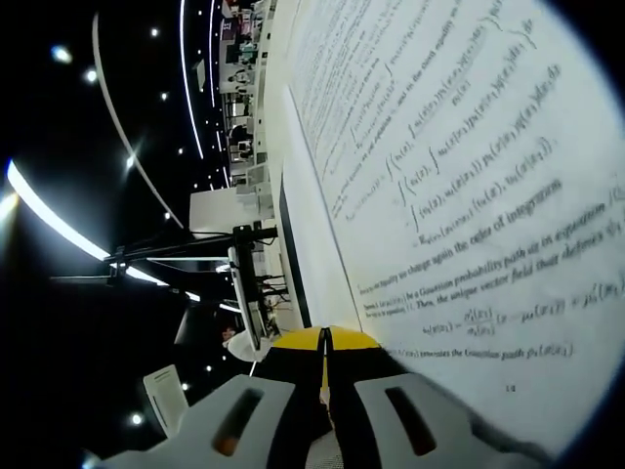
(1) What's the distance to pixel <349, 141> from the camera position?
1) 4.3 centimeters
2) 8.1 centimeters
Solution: 2
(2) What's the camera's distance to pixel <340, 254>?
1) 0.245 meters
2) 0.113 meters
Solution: 2
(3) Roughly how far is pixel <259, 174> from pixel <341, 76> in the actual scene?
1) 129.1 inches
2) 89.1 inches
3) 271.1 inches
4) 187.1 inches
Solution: 1
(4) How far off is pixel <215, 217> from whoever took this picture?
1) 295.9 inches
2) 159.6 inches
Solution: 2
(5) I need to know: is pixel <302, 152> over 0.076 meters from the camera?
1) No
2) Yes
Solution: 2
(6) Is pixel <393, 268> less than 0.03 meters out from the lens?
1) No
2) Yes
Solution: 1
